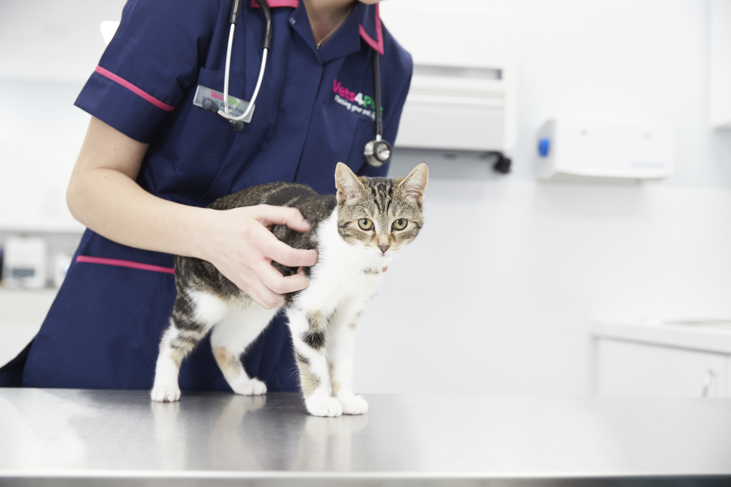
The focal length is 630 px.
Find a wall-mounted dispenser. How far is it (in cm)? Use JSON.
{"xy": [457, 77], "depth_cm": 144.7}
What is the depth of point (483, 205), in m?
1.584
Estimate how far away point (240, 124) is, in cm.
73.9
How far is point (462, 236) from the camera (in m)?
1.582
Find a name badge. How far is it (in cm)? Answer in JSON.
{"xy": [219, 101], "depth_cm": 73.1}
